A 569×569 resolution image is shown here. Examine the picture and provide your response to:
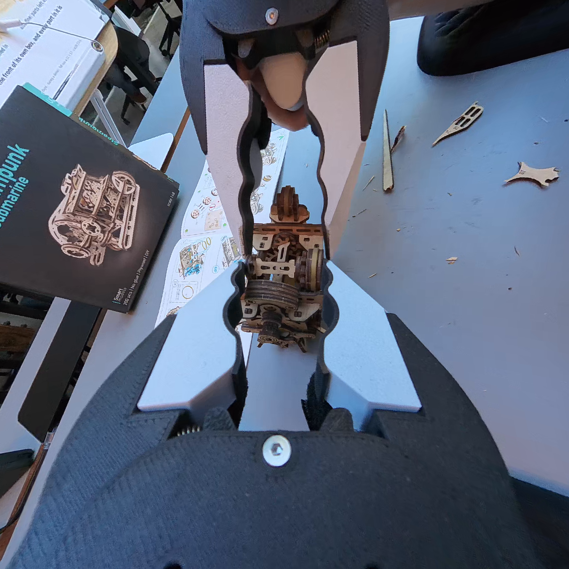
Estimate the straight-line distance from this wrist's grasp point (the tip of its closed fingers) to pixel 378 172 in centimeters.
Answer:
15.2

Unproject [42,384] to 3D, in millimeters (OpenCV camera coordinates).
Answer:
(-357, 148, 352)

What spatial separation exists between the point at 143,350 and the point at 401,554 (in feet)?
0.260

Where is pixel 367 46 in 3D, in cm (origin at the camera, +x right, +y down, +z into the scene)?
(3.7, -10.6, 10.7)

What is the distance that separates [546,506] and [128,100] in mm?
3898

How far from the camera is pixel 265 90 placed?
0.148 meters

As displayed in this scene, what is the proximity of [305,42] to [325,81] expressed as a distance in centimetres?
1.9

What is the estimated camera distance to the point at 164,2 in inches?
113.83

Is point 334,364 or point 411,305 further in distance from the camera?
point 411,305

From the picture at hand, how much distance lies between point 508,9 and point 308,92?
0.250 metres

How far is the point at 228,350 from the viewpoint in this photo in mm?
78

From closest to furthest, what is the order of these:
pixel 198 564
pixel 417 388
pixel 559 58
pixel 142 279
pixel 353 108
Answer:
1. pixel 198 564
2. pixel 417 388
3. pixel 353 108
4. pixel 559 58
5. pixel 142 279

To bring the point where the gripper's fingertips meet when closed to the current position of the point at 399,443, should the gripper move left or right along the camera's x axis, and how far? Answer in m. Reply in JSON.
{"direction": "right", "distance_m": 0.027}

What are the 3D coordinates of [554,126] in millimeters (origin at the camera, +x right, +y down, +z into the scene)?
(202, -119, 179)

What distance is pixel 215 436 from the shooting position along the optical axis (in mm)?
53

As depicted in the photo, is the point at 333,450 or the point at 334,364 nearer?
the point at 333,450

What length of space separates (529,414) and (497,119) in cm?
22.3

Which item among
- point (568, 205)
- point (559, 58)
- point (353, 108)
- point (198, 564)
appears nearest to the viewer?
point (198, 564)

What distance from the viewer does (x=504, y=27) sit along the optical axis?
0.204 m

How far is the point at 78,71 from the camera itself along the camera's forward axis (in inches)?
11.79

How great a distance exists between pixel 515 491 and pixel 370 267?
0.150 m

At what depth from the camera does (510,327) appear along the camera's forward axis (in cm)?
15.1

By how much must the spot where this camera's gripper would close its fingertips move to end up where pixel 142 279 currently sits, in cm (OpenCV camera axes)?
(-19.7, 0.8, 18.1)

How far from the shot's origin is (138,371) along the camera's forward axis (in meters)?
0.071

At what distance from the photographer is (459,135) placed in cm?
20.8

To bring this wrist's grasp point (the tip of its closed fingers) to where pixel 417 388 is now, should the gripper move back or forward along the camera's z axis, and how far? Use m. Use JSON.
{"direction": "back", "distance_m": 0.087}

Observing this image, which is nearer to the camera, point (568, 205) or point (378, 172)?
point (568, 205)
